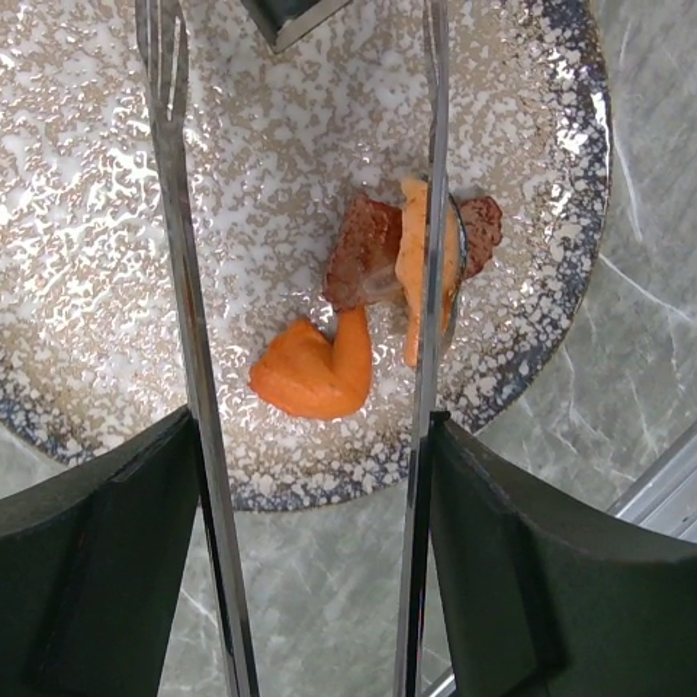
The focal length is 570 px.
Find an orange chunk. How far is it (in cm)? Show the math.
Position in the image: (317, 372)
Endpoints: (248, 382), (372, 357)
Size in pixels = √((372 − 248)² + (382 − 357)²) = 126 px
Real size ≈ 5.2 cm
Depth = focal length × real size / size in pixels = 570 × 5.2 / 126 = 23.5 cm
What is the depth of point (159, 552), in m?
0.112
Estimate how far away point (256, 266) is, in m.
0.232
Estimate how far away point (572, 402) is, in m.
0.289
